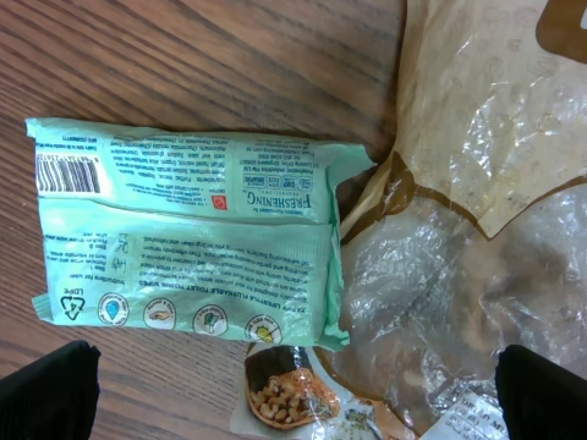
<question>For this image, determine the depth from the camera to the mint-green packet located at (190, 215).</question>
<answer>around 133 millimeters</answer>
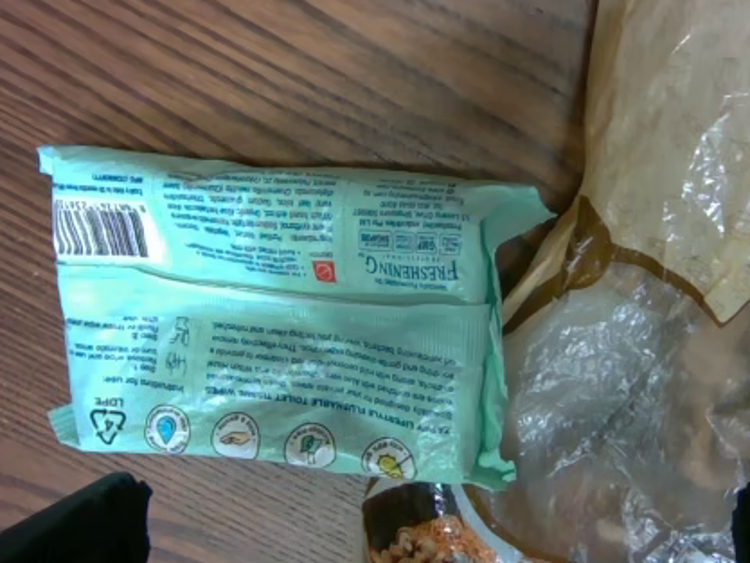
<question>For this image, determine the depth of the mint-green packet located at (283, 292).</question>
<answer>around 133 millimeters</answer>
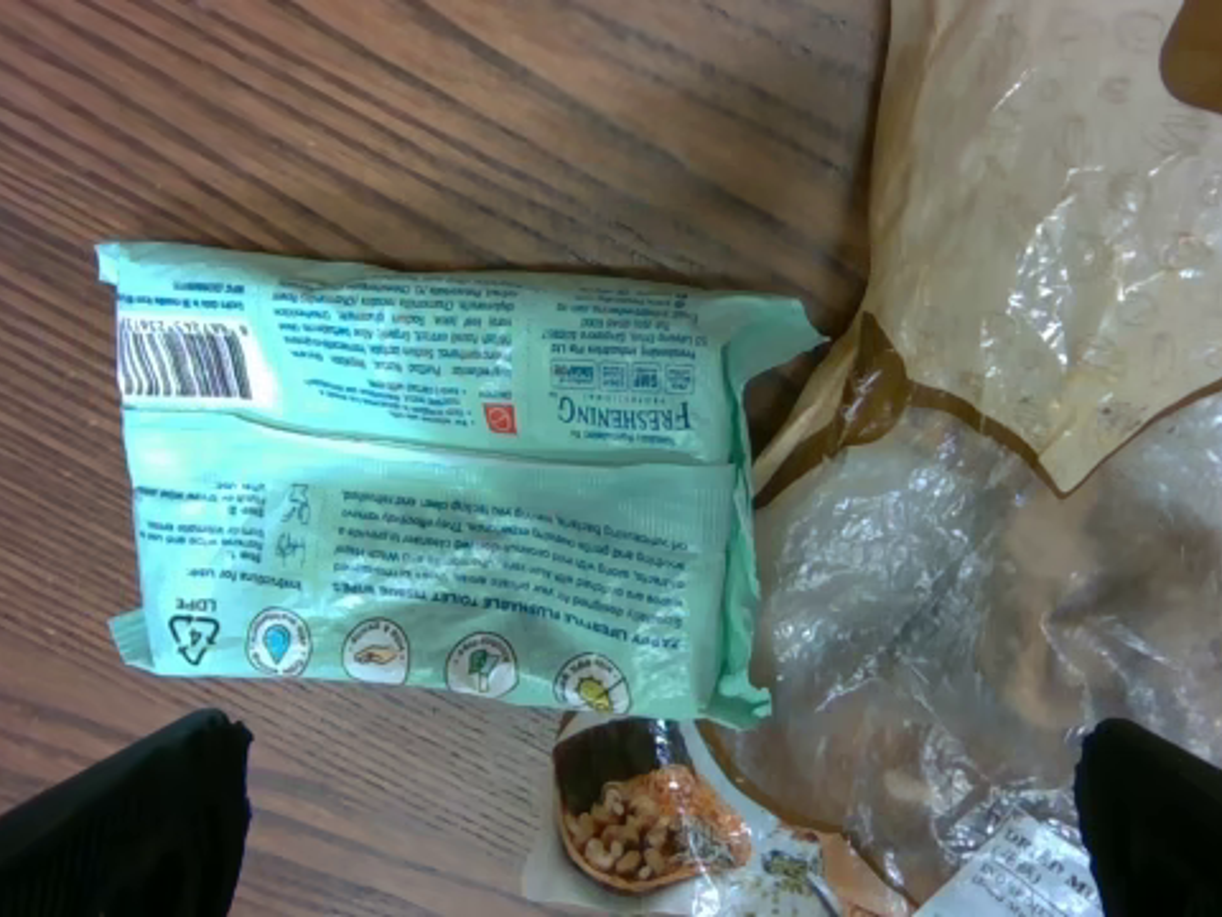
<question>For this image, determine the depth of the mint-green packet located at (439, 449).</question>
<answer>around 133 millimeters</answer>
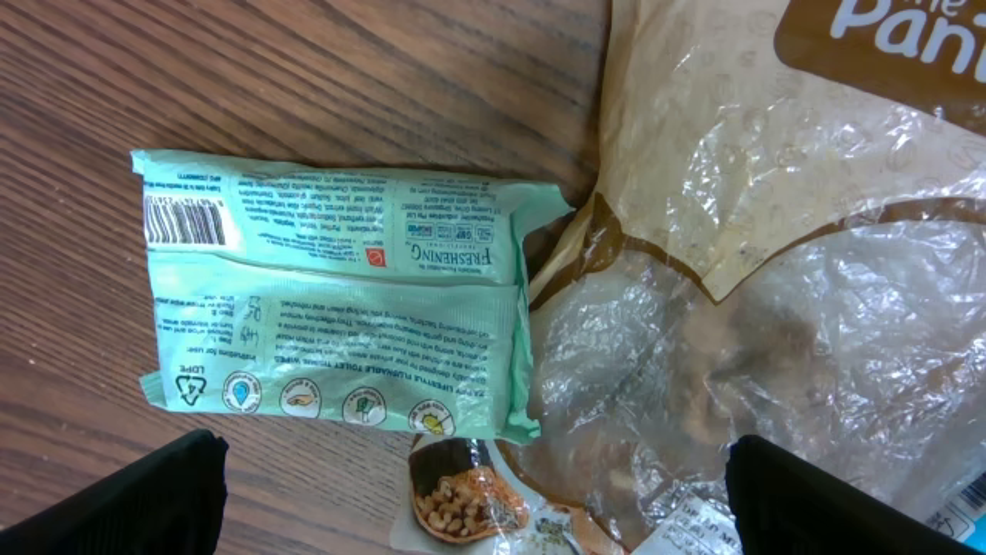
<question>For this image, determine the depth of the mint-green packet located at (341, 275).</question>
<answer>around 133 millimeters</answer>
